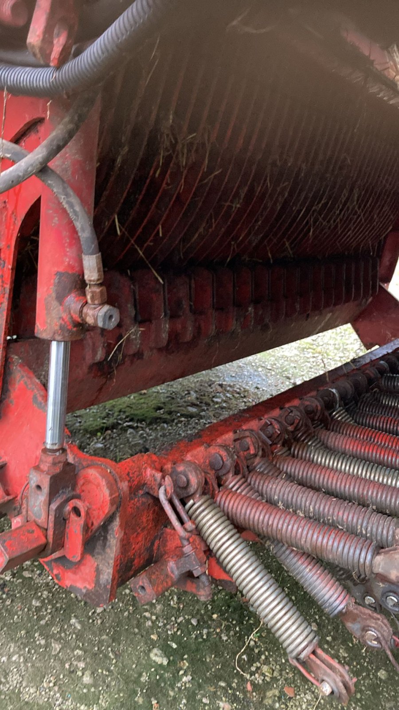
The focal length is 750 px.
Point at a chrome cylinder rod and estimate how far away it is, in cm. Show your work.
Position in the image: (57, 394)
Edges: (53, 449), (60, 341)
Size in pixels = sqrt((60 - 53)**2 + (449 - 341)**2) = 108 px
Physical size ~ 13.3 cm
Depth = focal length * physical size / size in pixels = 750 * 13.3 / 108 = 92.4 cm
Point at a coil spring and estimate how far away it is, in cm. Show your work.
Position in the image: (252, 578)
Edges: (192, 500), (310, 653)
Size in pixels = sqrt((310 - 192)**2 + (653 - 500)**2) = 193 px
Physical size ~ 24.8 cm
Depth = focal length * physical size / size in pixels = 750 * 24.8 / 193 = 96.4 cm
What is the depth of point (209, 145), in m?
1.19
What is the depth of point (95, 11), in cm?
83.4
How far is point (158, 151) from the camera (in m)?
1.12
